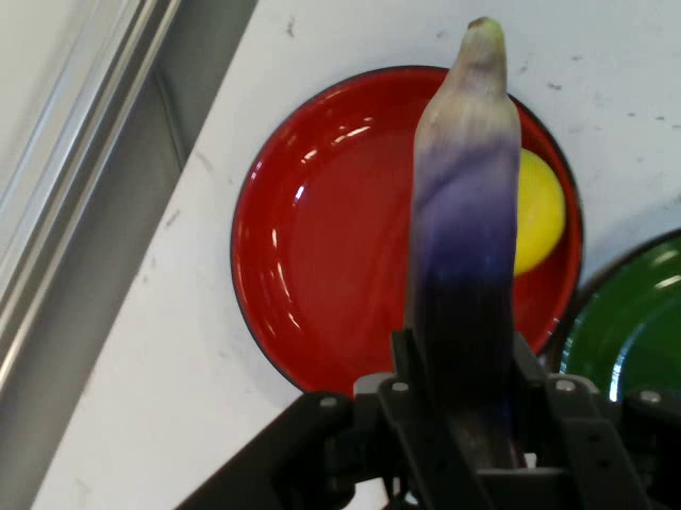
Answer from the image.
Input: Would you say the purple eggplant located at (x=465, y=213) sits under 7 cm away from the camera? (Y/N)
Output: N
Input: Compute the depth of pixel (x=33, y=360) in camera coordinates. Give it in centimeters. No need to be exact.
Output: 68 cm
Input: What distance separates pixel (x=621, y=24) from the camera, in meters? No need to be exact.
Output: 0.45 m
